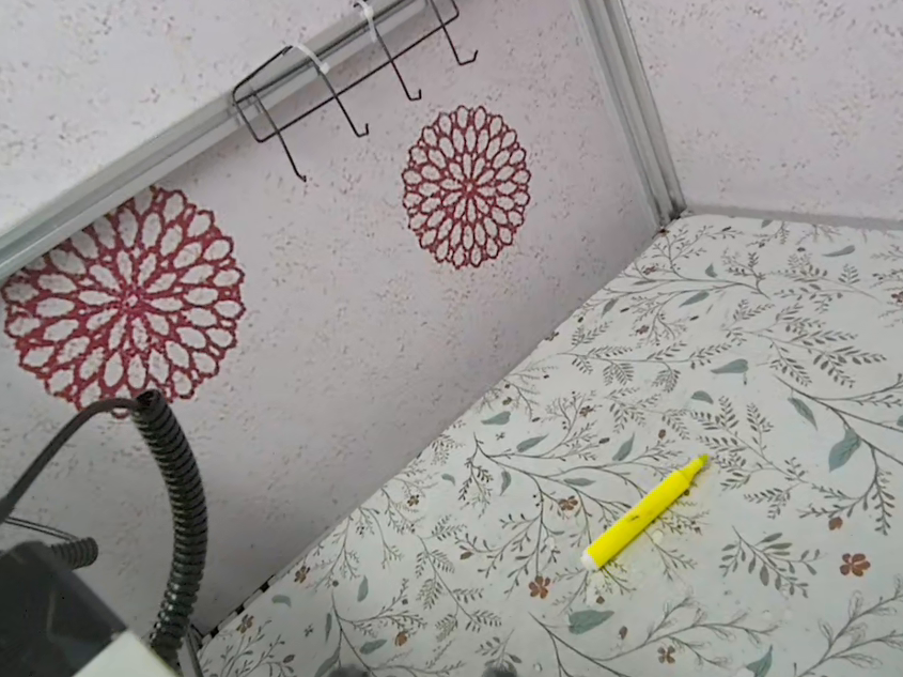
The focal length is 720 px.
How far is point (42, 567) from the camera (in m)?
0.117
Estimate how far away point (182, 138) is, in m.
0.632
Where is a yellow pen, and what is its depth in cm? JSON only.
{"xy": [670, 488], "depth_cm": 53.6}
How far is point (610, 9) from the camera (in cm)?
83.4
